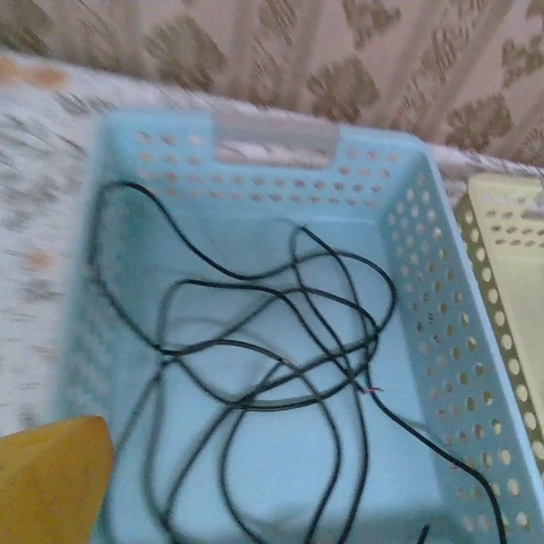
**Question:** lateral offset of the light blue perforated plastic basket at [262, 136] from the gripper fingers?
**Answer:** Around 0.04 meters to the left.

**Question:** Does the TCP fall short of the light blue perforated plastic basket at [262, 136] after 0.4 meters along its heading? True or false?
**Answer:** False

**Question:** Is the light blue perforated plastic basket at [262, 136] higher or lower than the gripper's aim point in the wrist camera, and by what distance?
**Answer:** Nudge it 0.03 meters up.

